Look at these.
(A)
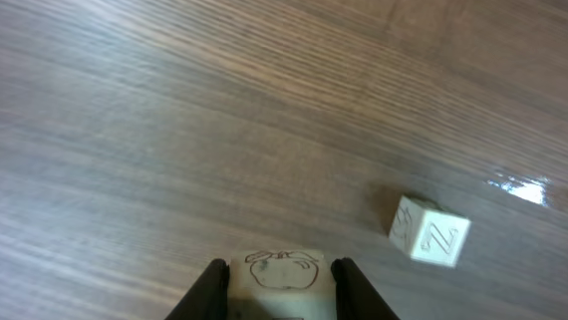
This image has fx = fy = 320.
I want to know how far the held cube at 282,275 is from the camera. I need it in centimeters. 8.5 cm
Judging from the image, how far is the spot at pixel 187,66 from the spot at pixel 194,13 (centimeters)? 3.0 cm
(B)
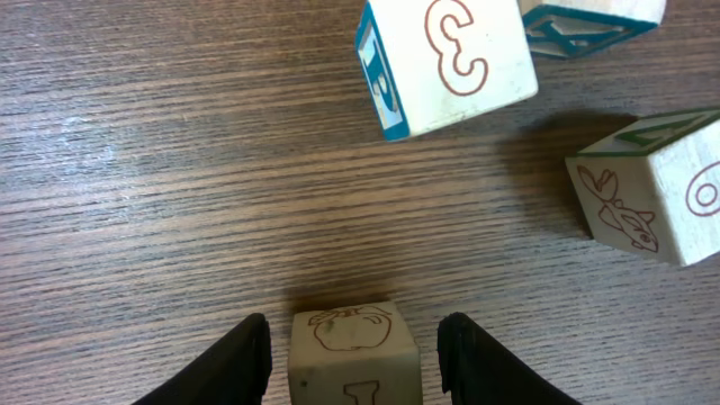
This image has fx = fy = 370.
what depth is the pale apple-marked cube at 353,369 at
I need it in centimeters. 8.1 cm
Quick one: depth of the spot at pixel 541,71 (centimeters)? 11.1 cm
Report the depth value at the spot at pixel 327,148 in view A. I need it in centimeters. 20.3 cm
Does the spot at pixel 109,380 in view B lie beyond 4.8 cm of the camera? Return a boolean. True
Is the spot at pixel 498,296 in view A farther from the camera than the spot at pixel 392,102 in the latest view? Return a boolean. True
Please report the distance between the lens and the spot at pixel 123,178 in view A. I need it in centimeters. 19.4 cm
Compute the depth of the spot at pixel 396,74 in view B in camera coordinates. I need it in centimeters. 7.6 cm
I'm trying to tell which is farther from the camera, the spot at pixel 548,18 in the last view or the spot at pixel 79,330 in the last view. The spot at pixel 79,330 in the last view
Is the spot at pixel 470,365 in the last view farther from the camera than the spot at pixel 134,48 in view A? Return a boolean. False
